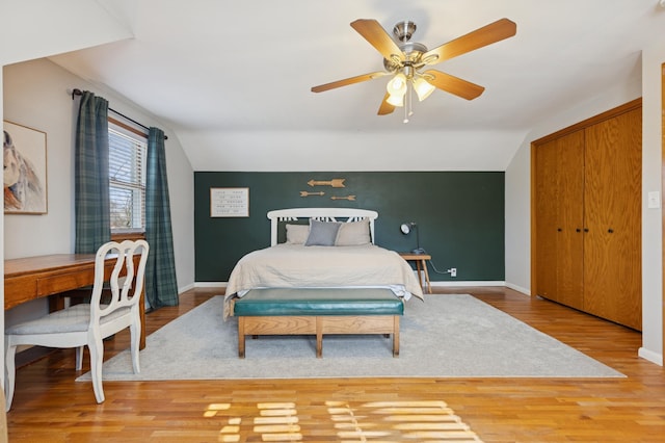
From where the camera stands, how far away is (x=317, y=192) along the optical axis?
5.35 meters

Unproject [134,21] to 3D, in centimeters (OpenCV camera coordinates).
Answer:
(-131, -133, 216)

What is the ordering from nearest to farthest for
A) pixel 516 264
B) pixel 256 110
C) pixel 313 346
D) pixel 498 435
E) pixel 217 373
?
1. pixel 498 435
2. pixel 217 373
3. pixel 313 346
4. pixel 256 110
5. pixel 516 264

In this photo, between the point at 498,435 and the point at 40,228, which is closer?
the point at 498,435

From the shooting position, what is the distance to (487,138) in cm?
487

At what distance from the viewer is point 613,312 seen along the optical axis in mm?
3320

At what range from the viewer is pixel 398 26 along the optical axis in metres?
2.13

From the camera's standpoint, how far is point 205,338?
2.93m

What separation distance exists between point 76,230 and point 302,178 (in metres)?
3.17

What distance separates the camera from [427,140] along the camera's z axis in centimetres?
490

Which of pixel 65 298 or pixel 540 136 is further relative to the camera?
pixel 540 136

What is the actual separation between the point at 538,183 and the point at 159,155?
16.8 feet

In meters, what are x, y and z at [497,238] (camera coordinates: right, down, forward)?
(2.73, 0.28, 5.41)

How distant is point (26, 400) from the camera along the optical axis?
1.91m

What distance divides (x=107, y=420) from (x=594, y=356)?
3.33 meters

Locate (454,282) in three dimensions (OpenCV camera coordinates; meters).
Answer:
(2.01, 1.00, 5.37)

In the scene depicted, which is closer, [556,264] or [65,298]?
[65,298]

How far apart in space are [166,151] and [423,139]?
12.1 ft

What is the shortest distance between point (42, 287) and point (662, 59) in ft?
14.1

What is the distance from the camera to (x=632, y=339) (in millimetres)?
2877

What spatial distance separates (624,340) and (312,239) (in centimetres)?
333

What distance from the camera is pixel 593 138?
3604 mm

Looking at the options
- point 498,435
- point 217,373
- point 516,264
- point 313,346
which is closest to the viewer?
point 498,435
